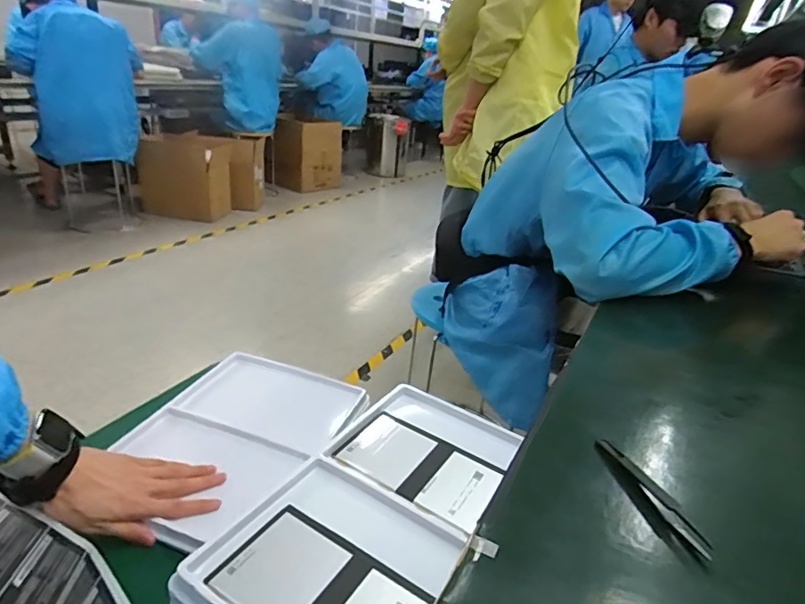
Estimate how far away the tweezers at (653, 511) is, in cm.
34.7
